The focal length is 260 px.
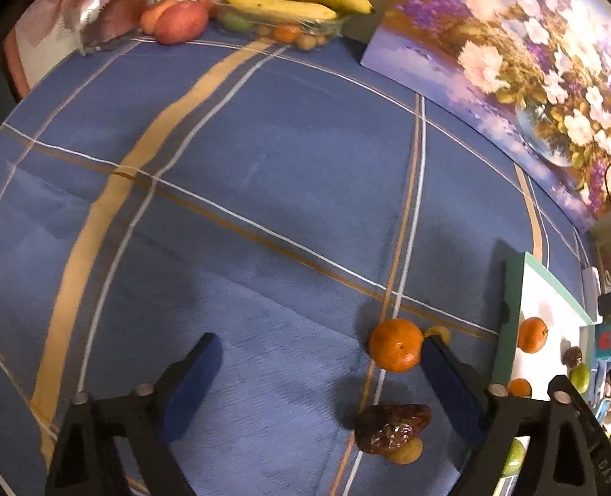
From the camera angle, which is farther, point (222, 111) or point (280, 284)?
point (222, 111)

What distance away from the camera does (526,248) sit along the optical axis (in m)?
0.23

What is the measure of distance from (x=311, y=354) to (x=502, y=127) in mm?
405

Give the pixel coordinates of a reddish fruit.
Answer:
(181, 23)

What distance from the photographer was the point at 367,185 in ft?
0.67

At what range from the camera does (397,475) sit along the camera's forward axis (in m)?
0.13

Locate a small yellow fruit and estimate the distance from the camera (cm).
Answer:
[407,451], 11.9 cm

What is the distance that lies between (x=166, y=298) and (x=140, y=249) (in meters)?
0.04

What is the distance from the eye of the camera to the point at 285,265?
0.17 metres

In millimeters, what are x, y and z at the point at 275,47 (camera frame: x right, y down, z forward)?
(-43, -265, 262)

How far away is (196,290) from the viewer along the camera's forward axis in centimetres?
14.9

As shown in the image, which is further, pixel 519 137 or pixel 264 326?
pixel 519 137

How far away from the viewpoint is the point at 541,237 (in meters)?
0.24

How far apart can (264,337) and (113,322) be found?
10.3 cm

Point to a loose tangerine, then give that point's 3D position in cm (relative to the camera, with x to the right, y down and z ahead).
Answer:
[395,344], at (5.3, 5.7, 13.9)

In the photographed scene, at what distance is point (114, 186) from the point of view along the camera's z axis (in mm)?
157

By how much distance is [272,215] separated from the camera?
17.7cm

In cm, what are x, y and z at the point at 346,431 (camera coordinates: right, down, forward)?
(2.6, 12.0, 13.6)

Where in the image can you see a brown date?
(391, 428)

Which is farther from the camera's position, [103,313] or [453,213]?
[453,213]

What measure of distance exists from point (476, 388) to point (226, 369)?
13.1 cm
